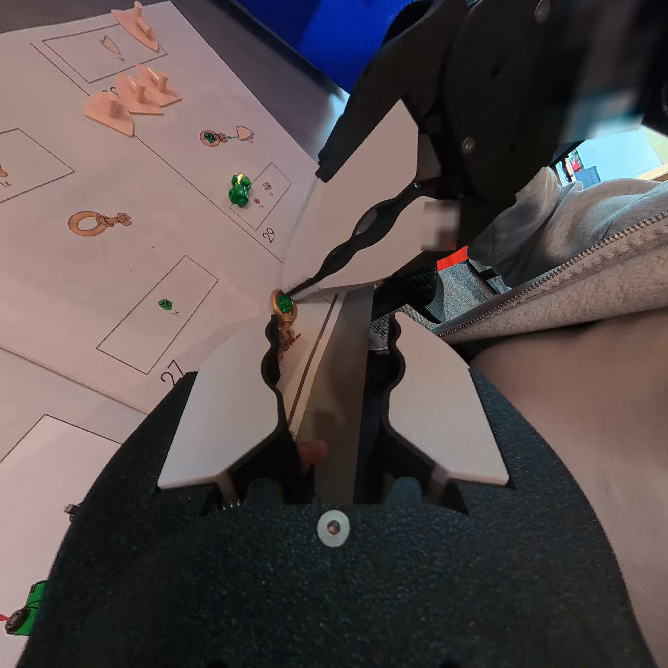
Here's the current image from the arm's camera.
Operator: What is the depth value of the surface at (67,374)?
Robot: About 90 millimetres.
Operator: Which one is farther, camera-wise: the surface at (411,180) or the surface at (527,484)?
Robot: The surface at (411,180).
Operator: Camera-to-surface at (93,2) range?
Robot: About 129 millimetres.
